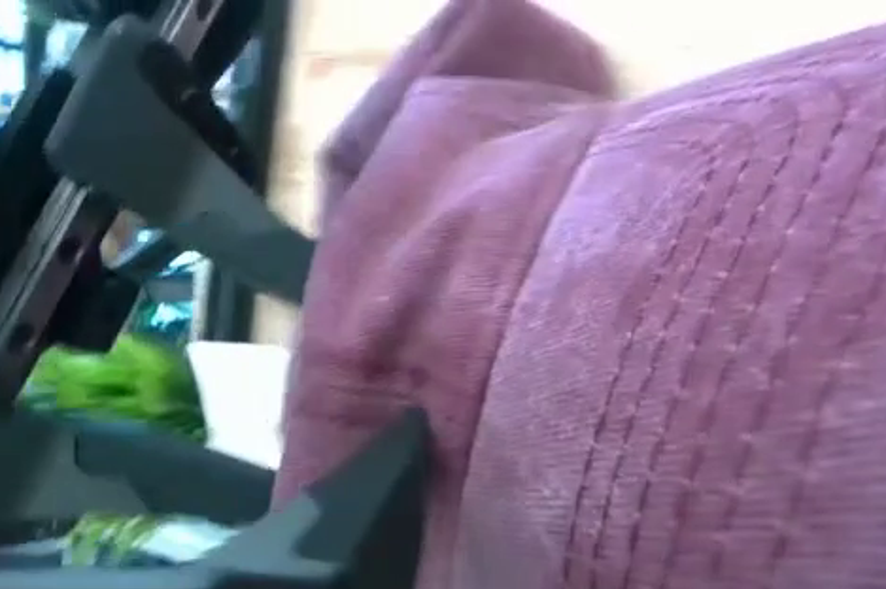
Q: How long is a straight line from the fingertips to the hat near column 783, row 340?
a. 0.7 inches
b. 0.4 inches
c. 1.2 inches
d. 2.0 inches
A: d
